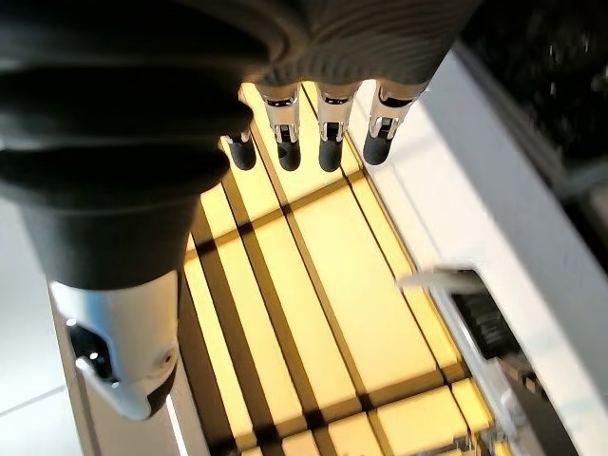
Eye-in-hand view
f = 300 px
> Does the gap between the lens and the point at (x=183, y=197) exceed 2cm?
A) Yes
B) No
A
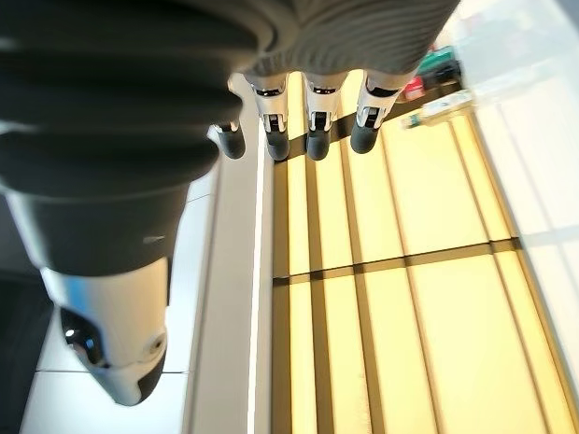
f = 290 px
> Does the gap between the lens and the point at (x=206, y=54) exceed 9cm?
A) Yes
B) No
B
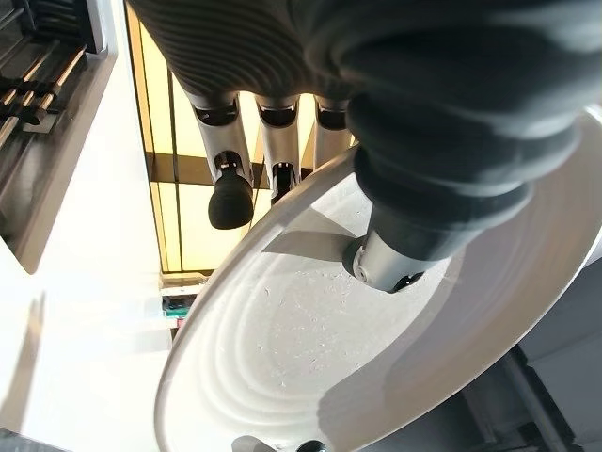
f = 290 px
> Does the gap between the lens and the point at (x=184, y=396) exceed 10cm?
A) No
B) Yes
B
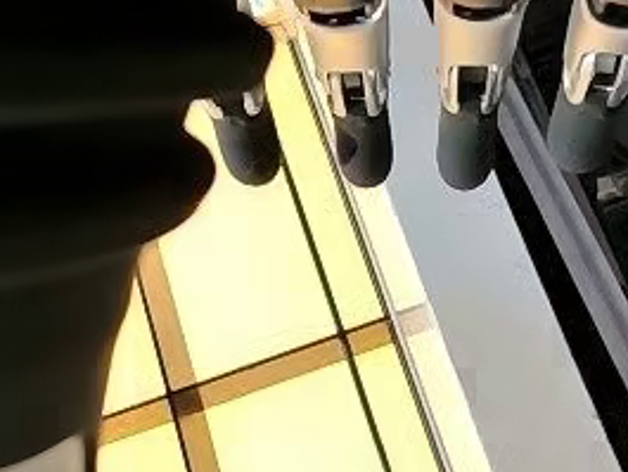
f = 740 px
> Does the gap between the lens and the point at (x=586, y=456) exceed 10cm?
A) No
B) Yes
B
